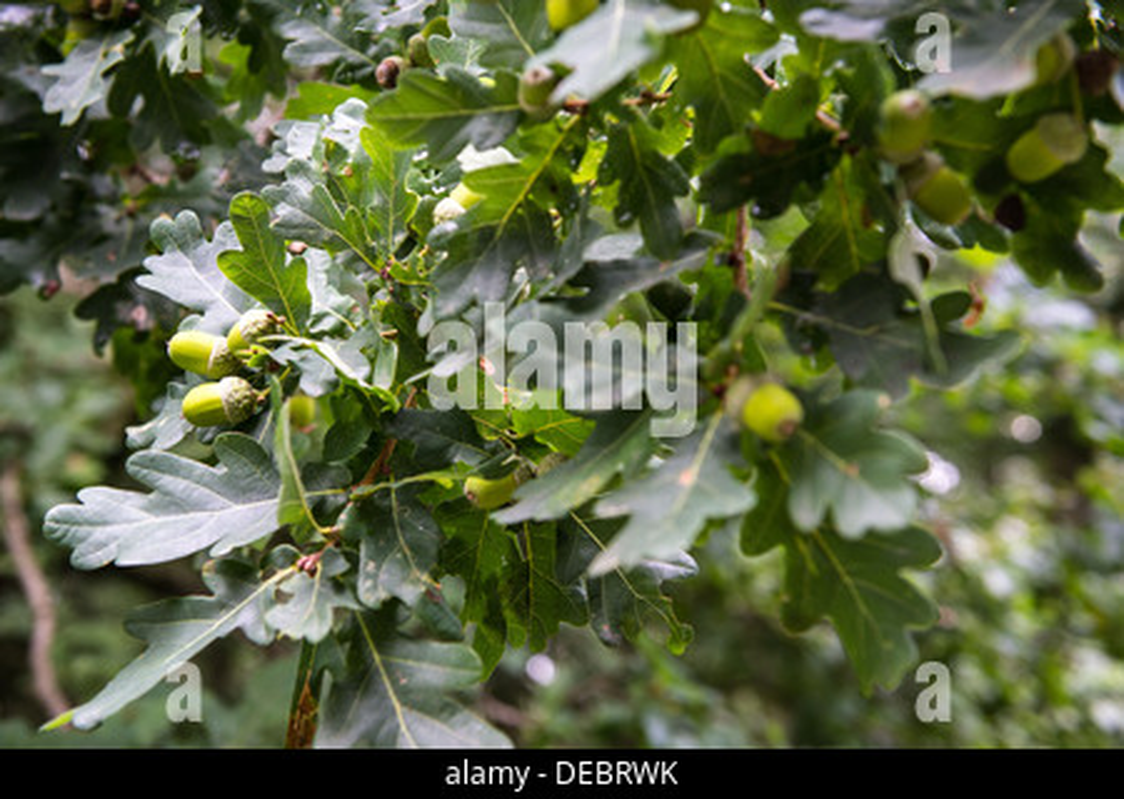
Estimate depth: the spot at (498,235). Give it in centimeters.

The camera is 38.1 cm from the spot at (498,235).

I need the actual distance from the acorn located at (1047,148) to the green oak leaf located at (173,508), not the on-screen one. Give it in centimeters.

My estimate is 30.5 cm.

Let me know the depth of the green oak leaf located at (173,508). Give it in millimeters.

The depth is 397 mm.

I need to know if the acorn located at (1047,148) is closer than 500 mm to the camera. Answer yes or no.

Yes

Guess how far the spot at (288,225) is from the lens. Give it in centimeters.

Close to 41.5 cm.

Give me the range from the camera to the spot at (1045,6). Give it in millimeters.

It's roughly 326 mm from the lens.

